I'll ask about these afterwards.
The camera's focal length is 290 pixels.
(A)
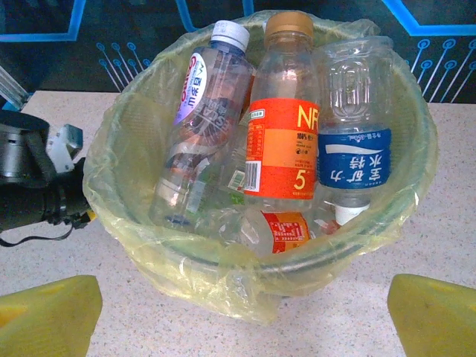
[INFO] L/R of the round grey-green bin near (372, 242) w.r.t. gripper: Right
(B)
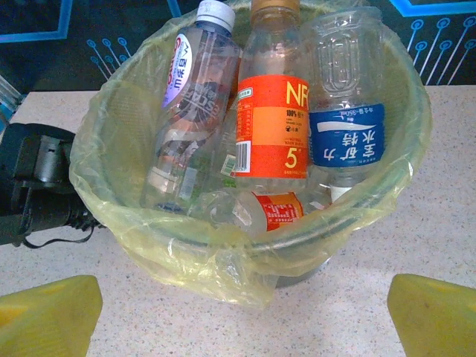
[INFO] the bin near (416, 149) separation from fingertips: 15 centimetres
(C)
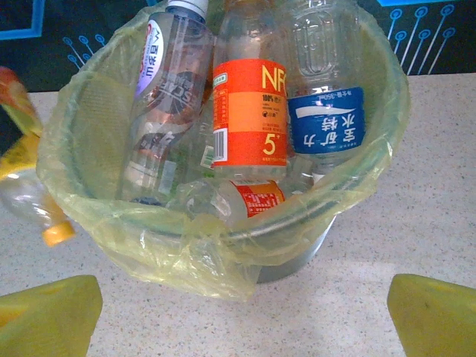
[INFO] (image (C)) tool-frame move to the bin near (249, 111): 1 centimetre to the right; 3 centimetres up; 14 centimetres forward
